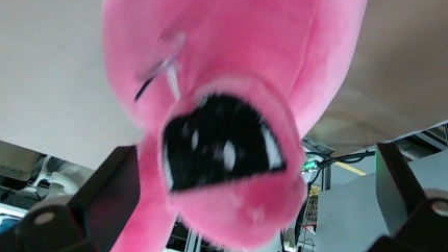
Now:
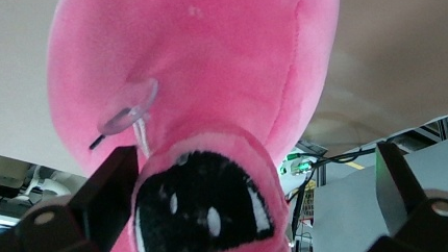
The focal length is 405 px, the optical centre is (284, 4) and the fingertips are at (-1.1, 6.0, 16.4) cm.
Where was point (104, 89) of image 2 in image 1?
[143, 45]
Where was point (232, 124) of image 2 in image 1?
[252, 71]
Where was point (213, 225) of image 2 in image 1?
[228, 160]
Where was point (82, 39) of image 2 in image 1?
[124, 1]
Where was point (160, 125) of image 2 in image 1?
[190, 74]
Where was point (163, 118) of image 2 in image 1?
[191, 68]
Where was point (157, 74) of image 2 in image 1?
[186, 28]
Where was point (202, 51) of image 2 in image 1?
[226, 6]
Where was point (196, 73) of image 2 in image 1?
[221, 27]
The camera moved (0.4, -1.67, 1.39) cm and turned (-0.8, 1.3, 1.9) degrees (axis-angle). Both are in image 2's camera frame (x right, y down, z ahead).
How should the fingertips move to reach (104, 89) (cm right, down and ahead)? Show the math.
Match in image 1: (143, 45)
Lens distortion: small
Corrected for the turn = (143, 45) rotated by (0.8, -1.3, -1.9) degrees = (134, 44)
Disparity in y = 44 - 89 = -45 px
Pixels from centre = 44 - 4 = 40 px
Depth = (focal length × move down - pixels from centre × move ahead) / disparity = (405 × (-1.67) - 40 × 1.39) / (-45) = (-676.35 - 55.6) / (-45) = -731.95 / (-45) = 16.3 cm
Right of the camera = (x - centre x) × depth / focal length = (104 - 284) × 16.3 / 405 = -7.2 cm
Down from the camera = (y - centre y) × depth / focal length = (89 - 4) × 16.3 / 405 = 3.4 cm
From the fingertips = (right, down, depth) - fingertips = (-7.2, 3.4, 16.3) - (-1.1, 6.0, 16.4) = (-6.1, -2.6, -0.1) cm
Would the fingertips close on that exact spot? no
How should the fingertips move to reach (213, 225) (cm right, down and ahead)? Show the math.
Match in image 1: (228, 160)
Lens distortion: small
Corrected for the turn = (228, 160) rotated by (0.8, -1.3, -1.9) degrees = (224, 156)
Disparity in y = 156 - 225 = -69 px
Pixels from centre = 156 - 4 = 152 px
Depth = (focal length × move down - pixels from centre × move ahead) / disparity = (405 × (-1.67) - 152 × 1.39) / (-69) = (-676.35 - 211.28) / (-69) = -887.63 / (-69) = 12.9 cm
Right of the camera = (x - centre x) × depth / focal length = (213 - 284) × 12.9 / 405 = -2.3 cm
Down from the camera = (y - centre y) × depth / focal length = (225 - 4) × 12.9 / 405 = 7.0 cm
From the fingertips = (right, down, depth) - fingertips = (-2.3, 7.0, 12.9) - (-1.1, 6.0, 16.4) = (-1.2, 1.0, -3.5) cm
Would the fingertips close on that exact spot? maybe
